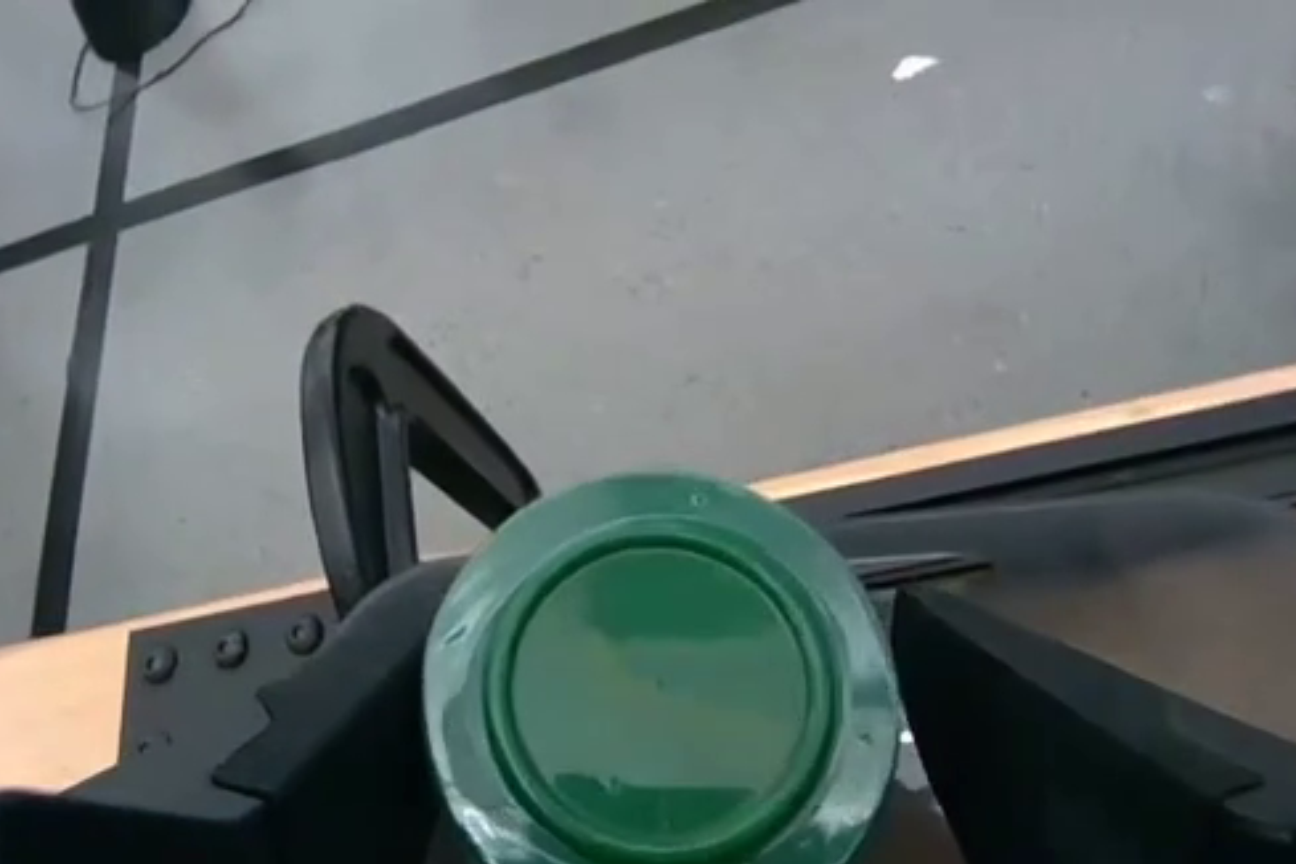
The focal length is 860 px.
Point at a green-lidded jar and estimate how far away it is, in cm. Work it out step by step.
Position in the image: (661, 677)
Endpoints: (431, 748), (893, 671)
Size in the image = sqrt((893 - 431)^2 + (748 - 671)^2) = 468 px
True size ≈ 4.5 cm
Depth = focal length * true size / size in the image = 860 * 4.5 / 468 = 8.3 cm
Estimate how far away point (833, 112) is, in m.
1.251
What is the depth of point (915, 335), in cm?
109.7
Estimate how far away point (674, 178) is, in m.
1.293
